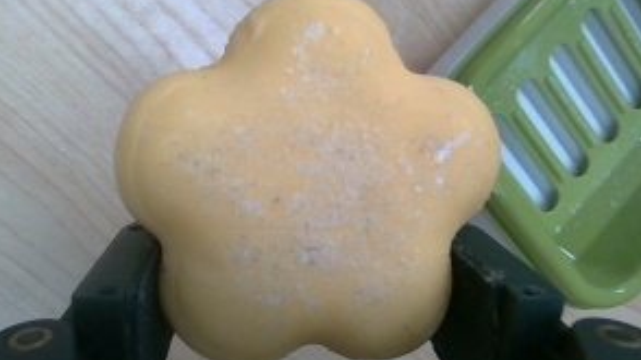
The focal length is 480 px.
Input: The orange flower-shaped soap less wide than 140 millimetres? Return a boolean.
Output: True
